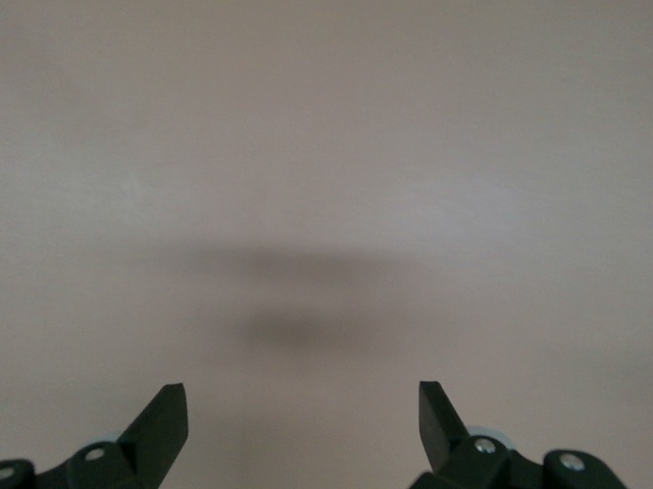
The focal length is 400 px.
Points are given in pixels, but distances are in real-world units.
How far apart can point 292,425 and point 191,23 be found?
0.450 m

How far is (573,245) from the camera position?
36.9 centimetres

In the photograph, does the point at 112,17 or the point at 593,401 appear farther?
the point at 112,17

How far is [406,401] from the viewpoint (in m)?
0.400

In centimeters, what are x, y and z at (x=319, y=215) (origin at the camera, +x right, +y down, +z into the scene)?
(-1.0, -3.2, 41.0)

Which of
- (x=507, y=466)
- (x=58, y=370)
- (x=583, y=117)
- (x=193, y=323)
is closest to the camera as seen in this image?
(x=507, y=466)

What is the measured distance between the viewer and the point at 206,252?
1.412ft

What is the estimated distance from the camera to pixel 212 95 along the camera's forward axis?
1.395 ft

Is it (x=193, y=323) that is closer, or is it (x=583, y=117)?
(x=583, y=117)

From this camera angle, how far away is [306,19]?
0.410 meters

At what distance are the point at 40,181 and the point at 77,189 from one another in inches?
2.01

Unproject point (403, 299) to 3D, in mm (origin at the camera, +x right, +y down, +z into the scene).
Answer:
(75, 53, 398)

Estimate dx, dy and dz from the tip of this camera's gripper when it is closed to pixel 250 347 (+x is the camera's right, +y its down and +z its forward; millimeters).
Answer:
(-74, 51, 263)

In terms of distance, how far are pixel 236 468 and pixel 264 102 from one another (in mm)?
399

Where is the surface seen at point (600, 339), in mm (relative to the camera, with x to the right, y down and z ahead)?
(255, 88, 367)

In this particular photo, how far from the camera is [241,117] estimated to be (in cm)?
42.1

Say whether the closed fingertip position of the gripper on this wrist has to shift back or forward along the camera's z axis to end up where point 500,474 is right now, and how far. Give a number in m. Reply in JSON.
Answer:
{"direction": "back", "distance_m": 0.069}

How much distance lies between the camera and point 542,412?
0.377m

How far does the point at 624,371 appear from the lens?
0.365m

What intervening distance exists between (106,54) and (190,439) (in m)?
0.447

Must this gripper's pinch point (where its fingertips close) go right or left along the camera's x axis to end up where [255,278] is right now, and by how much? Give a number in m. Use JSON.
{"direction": "left", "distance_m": 0.068}

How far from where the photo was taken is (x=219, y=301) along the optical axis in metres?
0.430

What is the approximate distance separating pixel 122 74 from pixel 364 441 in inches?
18.96

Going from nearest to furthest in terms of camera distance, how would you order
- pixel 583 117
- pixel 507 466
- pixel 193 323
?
pixel 507 466, pixel 583 117, pixel 193 323

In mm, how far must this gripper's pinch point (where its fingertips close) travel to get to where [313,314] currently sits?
251

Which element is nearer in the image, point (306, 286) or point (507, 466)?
point (507, 466)

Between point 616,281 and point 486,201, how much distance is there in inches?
5.50
